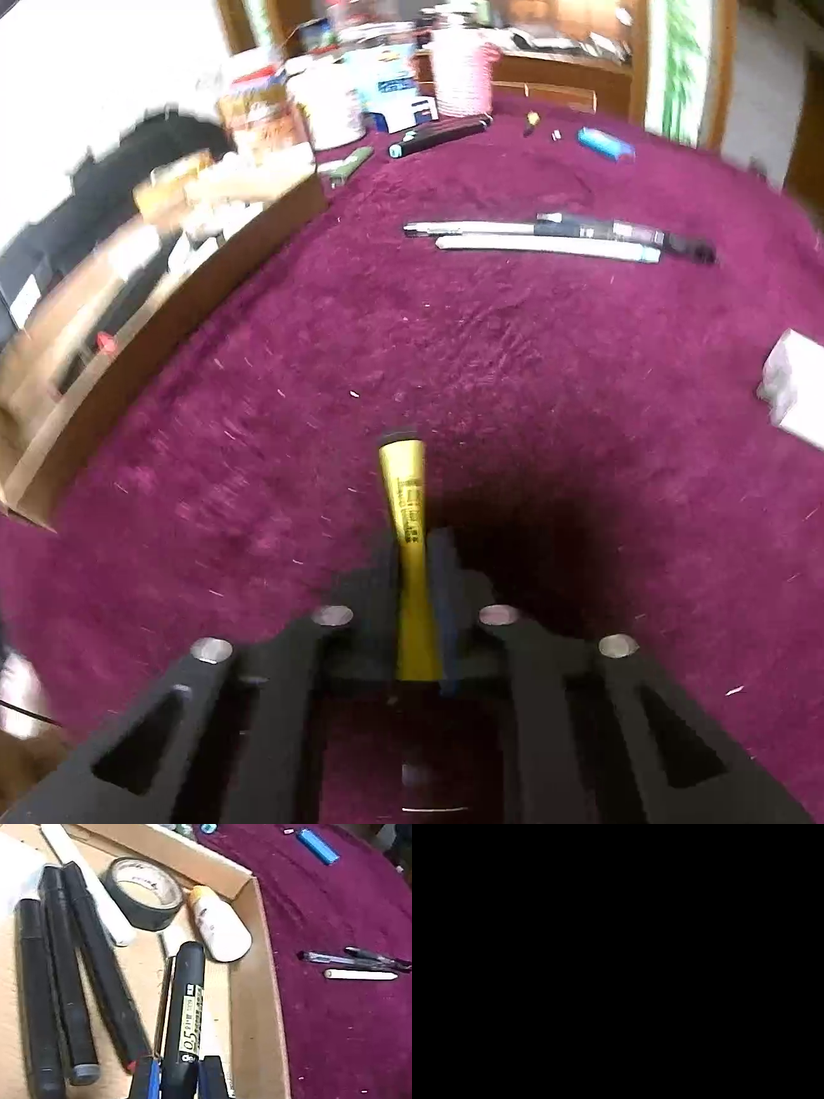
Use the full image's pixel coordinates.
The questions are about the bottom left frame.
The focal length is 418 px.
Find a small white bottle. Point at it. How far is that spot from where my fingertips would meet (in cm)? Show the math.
Where the fingertips would meet: at (178, 1066), depth: about 13.1 cm
Small white bottle: at (219, 923), depth: about 28.4 cm
Ahead = object depth - fingertip depth = 28.4 - 13.1 = 15.3 cm
Right of the fingertips: about 2.8 cm
Down from the fingertips: about -5.8 cm
Distance = sqrt(ahead^2 + right^2 + down^2) = sqrt(15.3^2 + 2.8^2 + (-5.8)^2) = 16.6 cm
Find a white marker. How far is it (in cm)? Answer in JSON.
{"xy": [87, 882], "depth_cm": 26.6}
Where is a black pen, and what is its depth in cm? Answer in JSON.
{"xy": [182, 1018], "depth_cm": 13.4}
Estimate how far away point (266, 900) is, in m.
0.406
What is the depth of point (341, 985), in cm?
37.2
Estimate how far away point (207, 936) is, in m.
0.285
